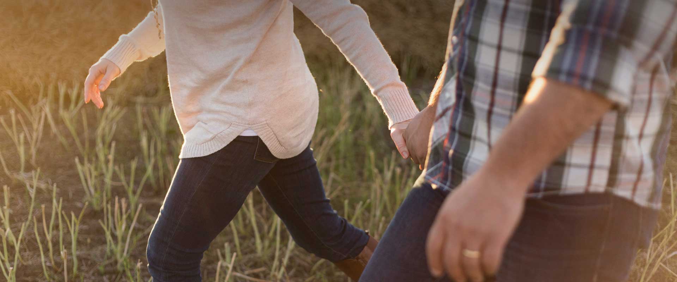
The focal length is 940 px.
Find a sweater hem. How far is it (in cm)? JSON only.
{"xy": [236, 132], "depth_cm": 229.7}
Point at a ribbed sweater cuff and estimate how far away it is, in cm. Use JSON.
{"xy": [397, 105], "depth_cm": 231.9}
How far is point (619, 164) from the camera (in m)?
1.753
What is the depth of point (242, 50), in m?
2.277
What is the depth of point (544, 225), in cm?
178.1
